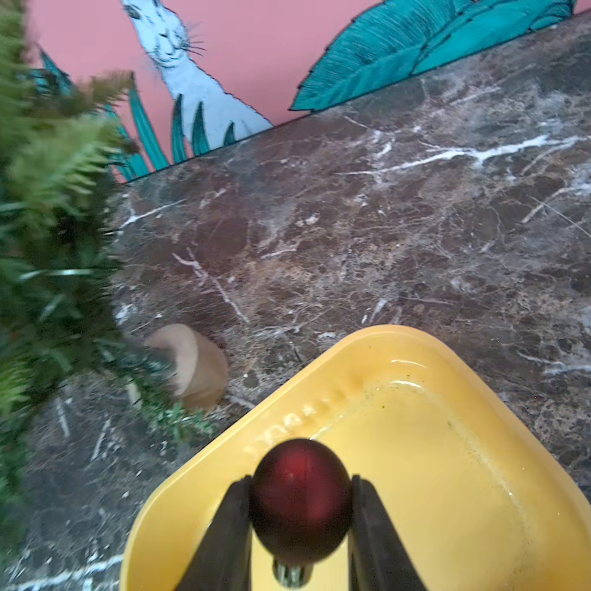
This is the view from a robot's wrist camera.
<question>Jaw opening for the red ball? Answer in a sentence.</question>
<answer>My estimate is 2.5 centimetres.</answer>
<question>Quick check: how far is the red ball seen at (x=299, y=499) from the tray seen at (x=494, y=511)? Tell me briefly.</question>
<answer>18.4 centimetres</answer>
